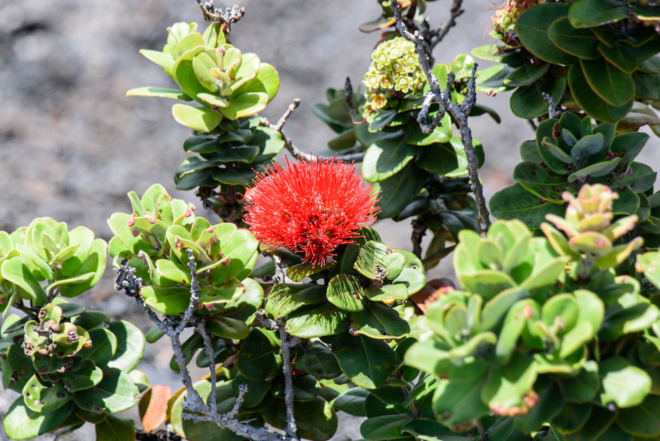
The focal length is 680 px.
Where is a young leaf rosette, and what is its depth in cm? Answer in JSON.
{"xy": [210, 76], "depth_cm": 39.7}
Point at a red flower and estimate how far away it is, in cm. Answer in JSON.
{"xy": [309, 206], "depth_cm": 33.5}
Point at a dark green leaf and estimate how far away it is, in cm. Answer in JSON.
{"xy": [109, 393], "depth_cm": 38.2}
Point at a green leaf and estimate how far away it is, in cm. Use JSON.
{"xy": [522, 206], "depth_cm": 35.2}
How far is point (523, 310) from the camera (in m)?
0.243
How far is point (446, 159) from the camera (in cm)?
41.4
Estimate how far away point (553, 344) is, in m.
0.245
